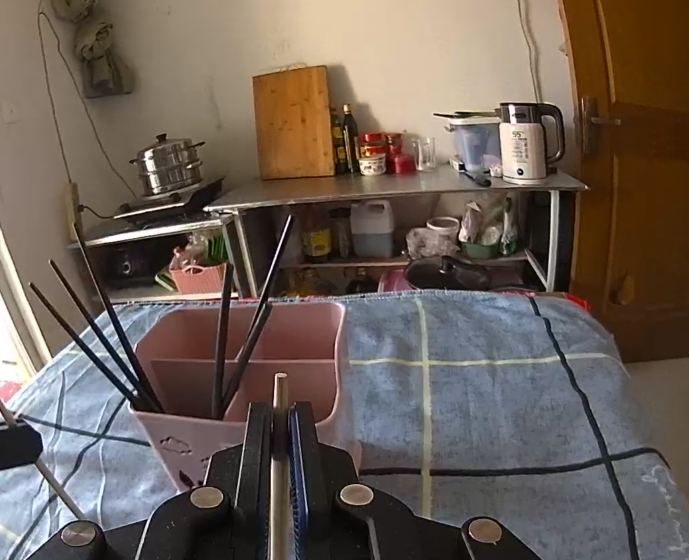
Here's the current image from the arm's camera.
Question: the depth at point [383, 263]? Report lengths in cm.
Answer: ~156.0 centimeters.

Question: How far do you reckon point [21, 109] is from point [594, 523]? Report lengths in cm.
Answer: ~180.9 centimeters.

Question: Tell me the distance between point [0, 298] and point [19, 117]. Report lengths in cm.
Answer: ~69.6 centimeters.

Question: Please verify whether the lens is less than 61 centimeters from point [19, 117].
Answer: No.

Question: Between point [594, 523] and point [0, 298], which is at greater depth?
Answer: Point [0, 298].

